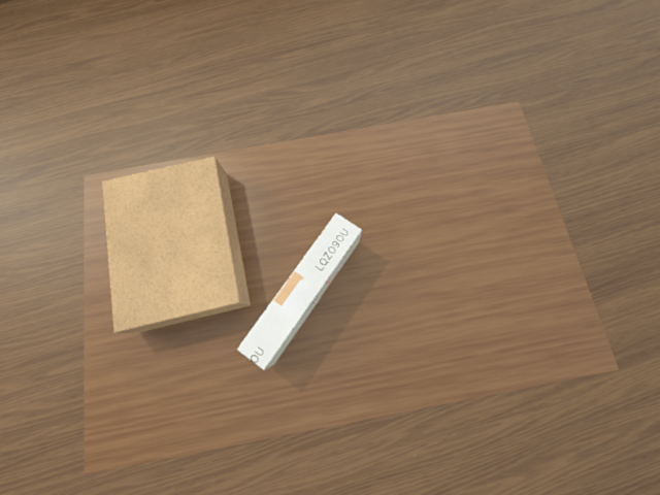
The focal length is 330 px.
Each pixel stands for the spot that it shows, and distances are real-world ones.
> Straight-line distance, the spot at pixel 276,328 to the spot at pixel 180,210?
About 15.1 cm.
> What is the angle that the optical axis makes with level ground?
About 76 deg.
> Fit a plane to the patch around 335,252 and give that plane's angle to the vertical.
About 90 deg.
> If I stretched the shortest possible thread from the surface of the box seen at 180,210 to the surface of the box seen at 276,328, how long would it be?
About 2.5 cm.
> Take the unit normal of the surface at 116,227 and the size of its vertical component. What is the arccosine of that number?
About 0 deg.
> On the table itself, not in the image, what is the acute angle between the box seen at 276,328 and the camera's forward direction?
About 38 deg.
